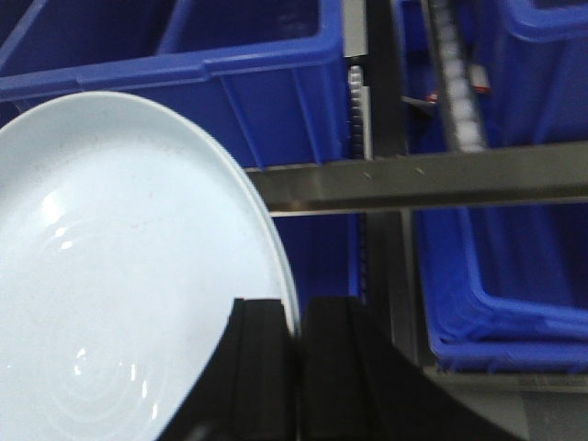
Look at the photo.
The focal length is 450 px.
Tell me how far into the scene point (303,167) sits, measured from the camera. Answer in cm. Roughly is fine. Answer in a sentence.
The camera is separated from point (303,167) by 53 centimeters.

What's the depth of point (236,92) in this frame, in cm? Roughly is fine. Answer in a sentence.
Looking through the camera, point (236,92) is about 43 centimeters away.

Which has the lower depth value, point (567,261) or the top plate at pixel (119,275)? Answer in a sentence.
In the depth comparison of point (567,261) and the top plate at pixel (119,275), the closer one is the top plate at pixel (119,275).

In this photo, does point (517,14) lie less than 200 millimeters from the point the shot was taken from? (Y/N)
N

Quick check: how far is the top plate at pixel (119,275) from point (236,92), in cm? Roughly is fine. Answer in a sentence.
The actual distance between the top plate at pixel (119,275) and point (236,92) is close to 30 centimeters.

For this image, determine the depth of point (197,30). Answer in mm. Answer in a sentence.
From where the picture was taken, point (197,30) is about 727 millimeters away.

